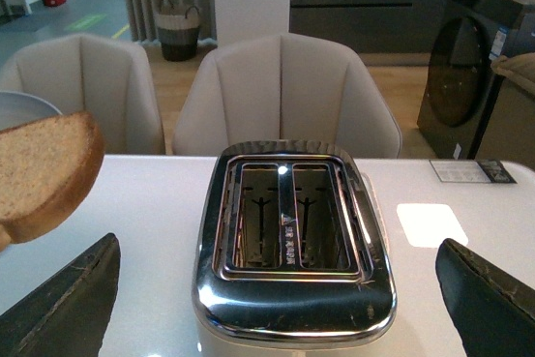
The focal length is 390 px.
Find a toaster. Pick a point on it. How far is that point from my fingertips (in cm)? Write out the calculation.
Where the fingertips would meet: pixel (276, 249), depth ≈ 10.0 cm
Toaster: pixel (294, 293), depth ≈ 27.5 cm
Forward = object depth − fingertip depth = 27.5 − 10.0 = 17.5 cm
Right of the fingertips ≈ 2.7 cm
Down from the fingertips ≈ 7.1 cm
Total distance = √(forward² + right² + down²) = √(17.5² + 2.7² + 7.1²) = 19.1 cm
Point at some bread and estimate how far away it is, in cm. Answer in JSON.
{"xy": [10, 185], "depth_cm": 22.9}
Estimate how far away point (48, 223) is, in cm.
20.9
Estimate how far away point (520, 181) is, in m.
0.707
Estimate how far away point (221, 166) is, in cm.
41.8
